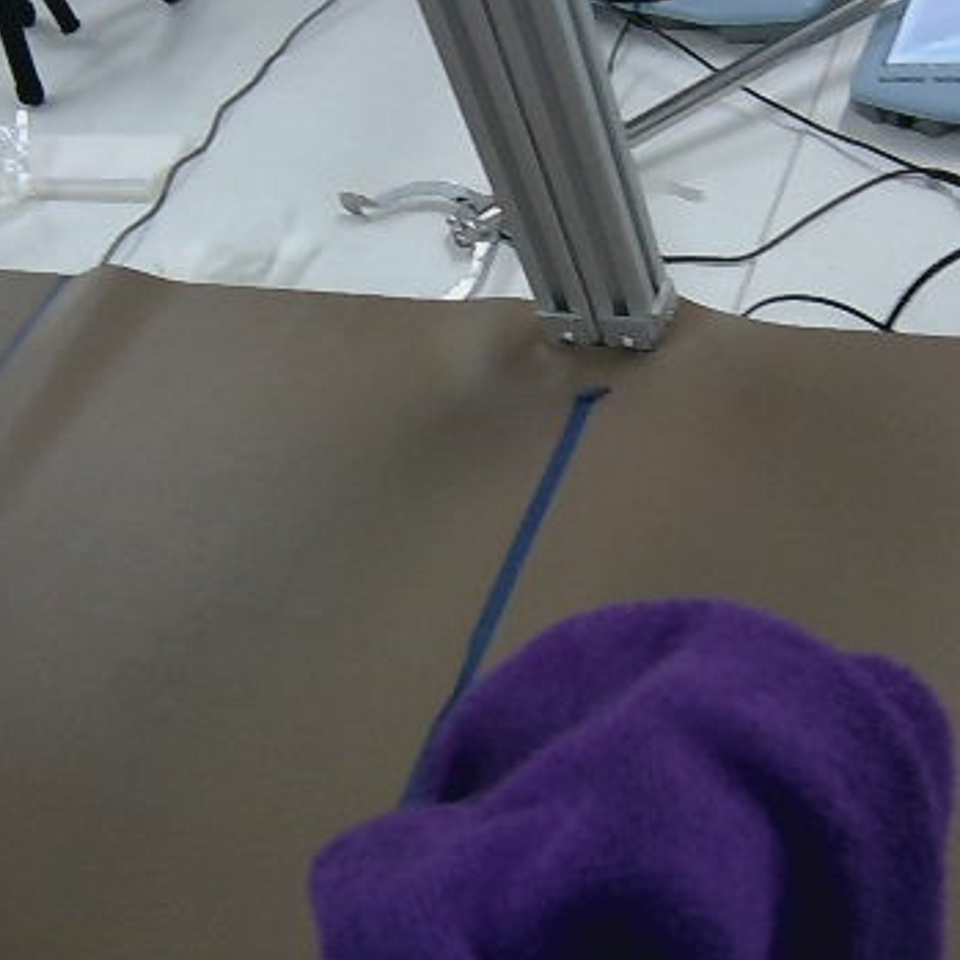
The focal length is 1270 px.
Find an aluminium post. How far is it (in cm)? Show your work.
Location: (515, 72)
Opposite edges: (452, 89), (596, 42)
Size in pixels = √((596 - 452)² + (89 - 42)²) = 151 px
True size ≈ 6.6 cm
Distance from the camera = focal length × true size / size in pixels = 1270 × 6.6 / 151 = 55.5 cm
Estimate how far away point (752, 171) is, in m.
0.879
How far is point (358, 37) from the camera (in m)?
1.150
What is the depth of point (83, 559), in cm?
66.5
